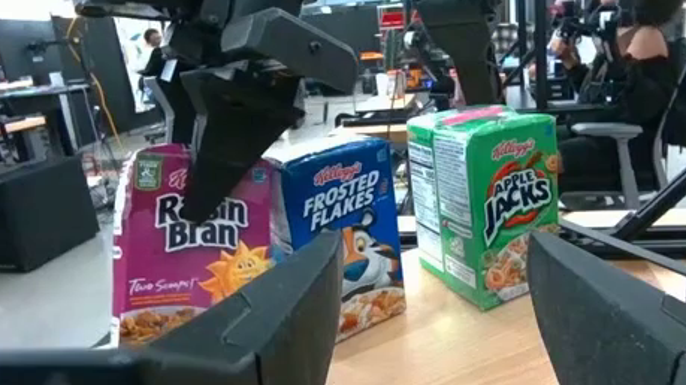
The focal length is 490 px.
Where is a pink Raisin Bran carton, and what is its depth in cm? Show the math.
Position in the image: (187, 263)
Edge pixels: (114, 244), (266, 246)
Size in pixels = √((266 − 114)² + (246 − 244)²) = 152 px
Real size ≈ 7.6 cm
Depth = focal length × real size / size in pixels = 490 × 7.6 / 152 = 24.5 cm
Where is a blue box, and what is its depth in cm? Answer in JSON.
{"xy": [332, 196], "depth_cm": 28.6}
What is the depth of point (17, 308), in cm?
252.5
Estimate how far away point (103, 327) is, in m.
2.272
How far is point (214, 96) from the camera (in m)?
0.237
